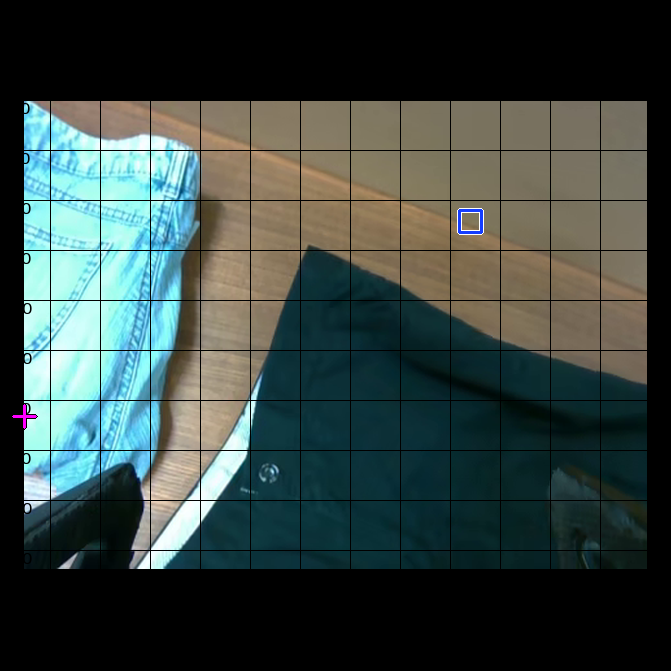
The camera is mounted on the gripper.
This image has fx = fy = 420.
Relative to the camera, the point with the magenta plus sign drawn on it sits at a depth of 29.2 cm.
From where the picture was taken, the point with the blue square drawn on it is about 51.2 cm away.
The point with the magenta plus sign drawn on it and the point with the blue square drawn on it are 47.9 cm apart.
